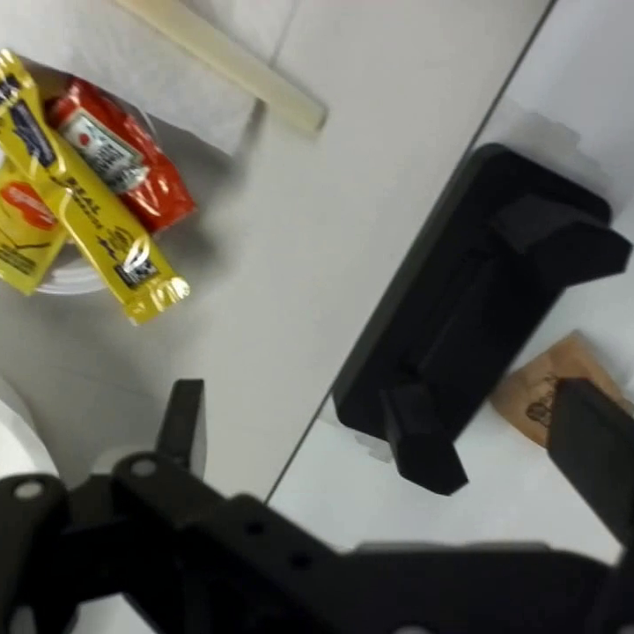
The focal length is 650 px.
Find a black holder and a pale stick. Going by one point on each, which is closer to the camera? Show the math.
Black holder: at (459, 327), depth ≈ 27.2 cm
Pale stick: at (230, 62), depth ≈ 23.6 cm
Depths: 23.6 < 27.2
Answer: pale stick
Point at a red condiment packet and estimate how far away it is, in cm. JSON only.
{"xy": [151, 180], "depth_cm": 24.4}
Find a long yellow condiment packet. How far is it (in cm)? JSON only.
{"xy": [93, 211], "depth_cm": 24.6}
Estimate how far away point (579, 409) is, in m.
0.146
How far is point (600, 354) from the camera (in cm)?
30.0
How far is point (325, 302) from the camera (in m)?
0.288
